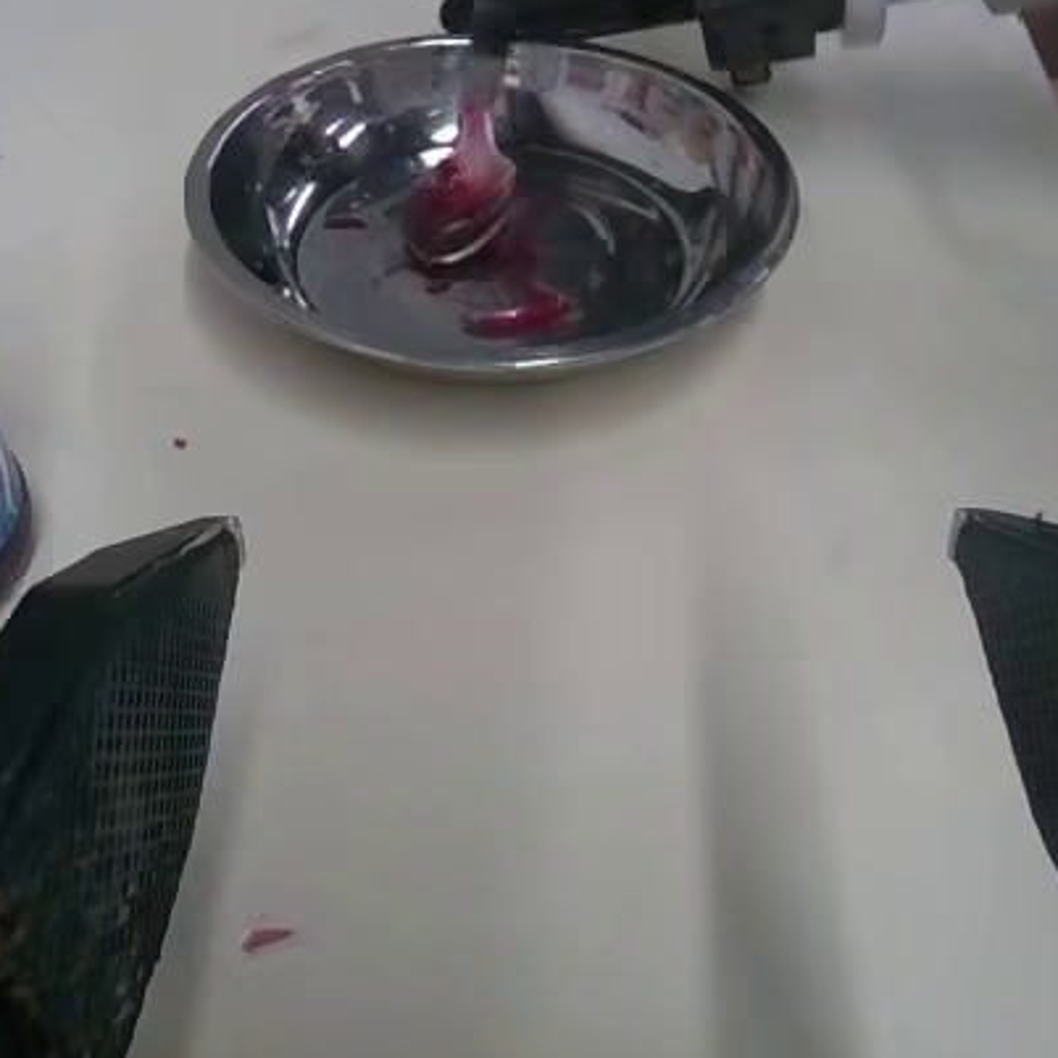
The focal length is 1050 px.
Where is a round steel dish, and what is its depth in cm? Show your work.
Location: (654, 206)
Endpoints: (187, 191), (793, 227)
Apparent span = √((793 - 187)² + (227 - 191)²) = 607 px
Real span ≈ 13.3 cm
Depth = focal length · real span / apparent span = 1050 · 13.3 / 607 = 23.0 cm
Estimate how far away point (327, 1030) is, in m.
0.13
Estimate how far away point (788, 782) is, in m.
0.16
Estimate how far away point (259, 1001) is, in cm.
13.5
